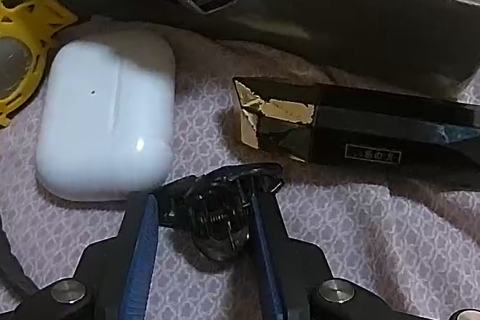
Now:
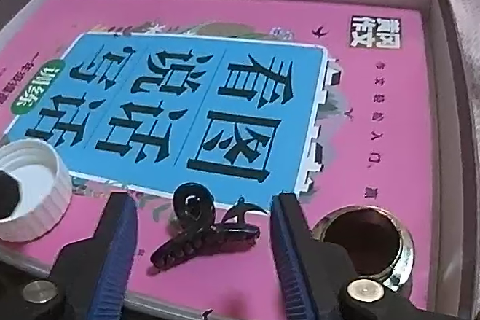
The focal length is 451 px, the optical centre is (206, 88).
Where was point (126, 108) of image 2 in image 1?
out of view
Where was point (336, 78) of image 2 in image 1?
out of view
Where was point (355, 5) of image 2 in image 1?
out of view
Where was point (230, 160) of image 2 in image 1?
out of view
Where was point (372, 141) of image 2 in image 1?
out of view
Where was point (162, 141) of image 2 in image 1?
out of view
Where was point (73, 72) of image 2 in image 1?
out of view
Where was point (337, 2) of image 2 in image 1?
out of view
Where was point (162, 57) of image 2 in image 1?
out of view
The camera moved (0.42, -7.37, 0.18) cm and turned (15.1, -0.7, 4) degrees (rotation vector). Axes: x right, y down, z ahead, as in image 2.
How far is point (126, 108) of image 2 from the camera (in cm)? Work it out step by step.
In image 1: out of view, so can't triangulate
Estimated depth ≈ 23.9 cm
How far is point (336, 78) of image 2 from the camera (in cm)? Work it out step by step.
In image 1: out of view, so can't triangulate
Estimated depth ≈ 23.1 cm
